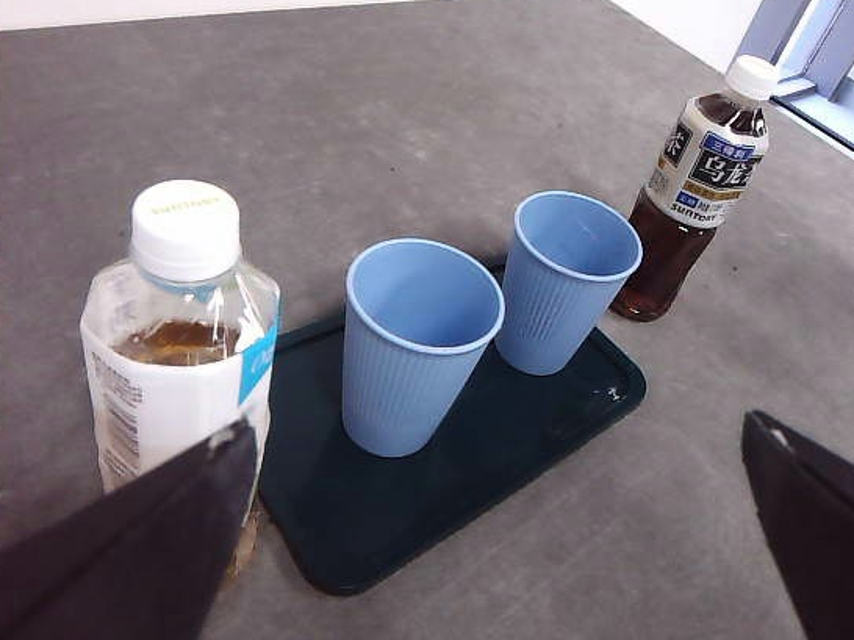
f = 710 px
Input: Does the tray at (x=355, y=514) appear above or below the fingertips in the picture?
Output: below
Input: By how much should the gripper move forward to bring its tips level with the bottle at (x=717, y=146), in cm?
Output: 36.1 centimetres
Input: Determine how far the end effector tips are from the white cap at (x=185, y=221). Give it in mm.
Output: 143 millimetres
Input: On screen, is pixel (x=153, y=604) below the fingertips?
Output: yes
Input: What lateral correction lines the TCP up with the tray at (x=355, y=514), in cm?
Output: 8.0 centimetres to the left
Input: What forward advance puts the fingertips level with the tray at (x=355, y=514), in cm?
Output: 21.0 centimetres
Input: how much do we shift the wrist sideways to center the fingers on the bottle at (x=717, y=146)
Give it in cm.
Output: 14.1 centimetres to the right
